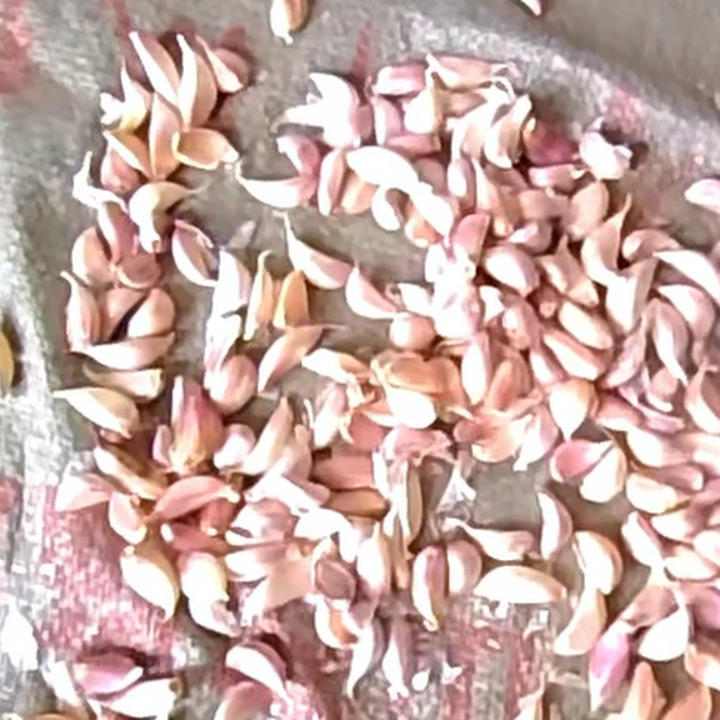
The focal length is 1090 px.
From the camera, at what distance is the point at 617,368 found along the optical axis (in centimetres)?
36.5

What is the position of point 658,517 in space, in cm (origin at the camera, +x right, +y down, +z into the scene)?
(9.9, 5.2, 35.6)

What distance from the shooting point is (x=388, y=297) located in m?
0.38

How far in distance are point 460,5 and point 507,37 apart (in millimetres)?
21

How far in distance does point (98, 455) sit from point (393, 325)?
0.11 meters

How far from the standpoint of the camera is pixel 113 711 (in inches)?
13.45

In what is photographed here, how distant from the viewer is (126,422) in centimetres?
35.5

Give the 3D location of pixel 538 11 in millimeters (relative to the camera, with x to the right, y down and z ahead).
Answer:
(66, -130, 403)

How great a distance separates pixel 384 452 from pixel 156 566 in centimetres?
8.1

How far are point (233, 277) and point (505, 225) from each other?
95 millimetres

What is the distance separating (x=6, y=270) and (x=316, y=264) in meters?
0.11

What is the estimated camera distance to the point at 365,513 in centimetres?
35.7

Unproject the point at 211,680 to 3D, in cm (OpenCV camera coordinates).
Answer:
(-4.7, 10.2, 34.5)

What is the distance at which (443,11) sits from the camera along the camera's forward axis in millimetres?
397

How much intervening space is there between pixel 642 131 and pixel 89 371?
0.21 metres

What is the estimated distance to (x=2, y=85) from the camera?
1.299 ft

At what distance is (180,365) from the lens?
37.4 cm

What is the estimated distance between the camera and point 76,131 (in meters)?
0.39
